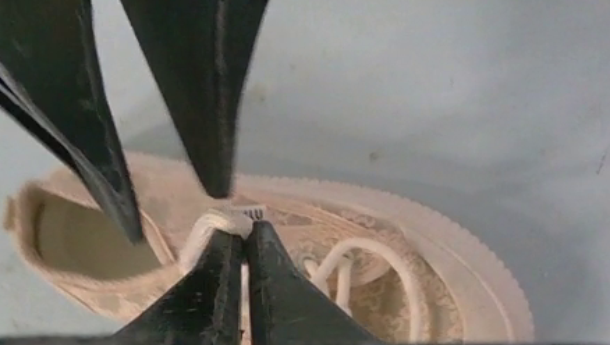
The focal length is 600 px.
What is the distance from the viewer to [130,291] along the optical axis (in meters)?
0.26

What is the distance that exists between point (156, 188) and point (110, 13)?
0.428 ft

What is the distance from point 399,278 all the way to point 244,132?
116 mm

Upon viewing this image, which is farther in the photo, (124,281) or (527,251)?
(527,251)

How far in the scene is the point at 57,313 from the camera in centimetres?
33.5

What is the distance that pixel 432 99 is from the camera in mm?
311

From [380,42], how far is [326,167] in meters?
0.07

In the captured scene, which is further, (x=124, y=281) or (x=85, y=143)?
(x=124, y=281)

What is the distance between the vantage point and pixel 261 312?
8.9 centimetres

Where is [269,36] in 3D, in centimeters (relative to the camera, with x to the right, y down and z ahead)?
(-2.0, -7.4, 32.4)

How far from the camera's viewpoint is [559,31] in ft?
1.00

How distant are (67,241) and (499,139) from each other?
0.21 m

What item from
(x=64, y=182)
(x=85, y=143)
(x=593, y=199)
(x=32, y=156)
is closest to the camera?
(x=85, y=143)

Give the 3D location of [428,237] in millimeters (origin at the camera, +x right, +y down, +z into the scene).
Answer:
(53, 28, 268)

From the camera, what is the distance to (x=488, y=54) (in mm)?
309

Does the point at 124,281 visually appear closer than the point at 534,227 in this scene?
Yes

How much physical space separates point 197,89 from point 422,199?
169 millimetres

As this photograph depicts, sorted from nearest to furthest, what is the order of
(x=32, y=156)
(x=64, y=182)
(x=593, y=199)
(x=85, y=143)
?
(x=85, y=143)
(x=64, y=182)
(x=593, y=199)
(x=32, y=156)

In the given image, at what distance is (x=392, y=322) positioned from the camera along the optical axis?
0.27 metres

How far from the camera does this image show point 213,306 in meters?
0.09

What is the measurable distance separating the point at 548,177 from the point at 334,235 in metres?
0.11

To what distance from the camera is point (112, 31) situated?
336 millimetres

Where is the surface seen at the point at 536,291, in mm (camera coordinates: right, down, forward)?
(111, 57, 302)
